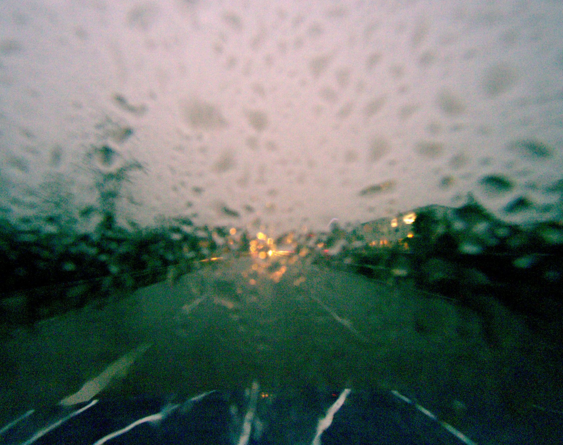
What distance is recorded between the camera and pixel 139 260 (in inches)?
995

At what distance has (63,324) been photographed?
6201 mm

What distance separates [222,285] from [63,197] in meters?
61.6

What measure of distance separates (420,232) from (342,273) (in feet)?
178

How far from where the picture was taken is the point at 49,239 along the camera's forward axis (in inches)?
2189

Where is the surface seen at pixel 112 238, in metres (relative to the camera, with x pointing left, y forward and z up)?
(16.69, 25.20, -1.58)

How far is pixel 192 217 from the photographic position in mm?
63217

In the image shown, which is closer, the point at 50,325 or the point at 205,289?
the point at 50,325

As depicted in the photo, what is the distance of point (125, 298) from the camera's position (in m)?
10.0

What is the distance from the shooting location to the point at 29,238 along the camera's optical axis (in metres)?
39.8

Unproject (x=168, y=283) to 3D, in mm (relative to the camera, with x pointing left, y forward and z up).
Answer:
(6512, 14614, -3466)

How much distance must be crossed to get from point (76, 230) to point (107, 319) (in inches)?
2653

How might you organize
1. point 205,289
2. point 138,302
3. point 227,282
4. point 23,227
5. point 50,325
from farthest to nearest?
point 23,227, point 227,282, point 205,289, point 138,302, point 50,325

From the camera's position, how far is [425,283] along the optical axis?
11.2 m

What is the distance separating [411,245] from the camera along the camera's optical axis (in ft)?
126

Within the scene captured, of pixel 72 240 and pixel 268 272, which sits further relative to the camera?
pixel 72 240

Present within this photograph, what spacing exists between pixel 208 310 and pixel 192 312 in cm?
50

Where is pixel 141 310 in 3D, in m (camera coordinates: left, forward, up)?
(4.34, 7.72, -2.69)

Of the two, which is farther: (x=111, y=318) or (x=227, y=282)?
(x=227, y=282)

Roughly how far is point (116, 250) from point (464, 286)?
2942 centimetres

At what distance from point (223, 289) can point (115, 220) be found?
794 inches

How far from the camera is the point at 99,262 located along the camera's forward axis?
17694mm

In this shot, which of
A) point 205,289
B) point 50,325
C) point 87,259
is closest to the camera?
point 50,325
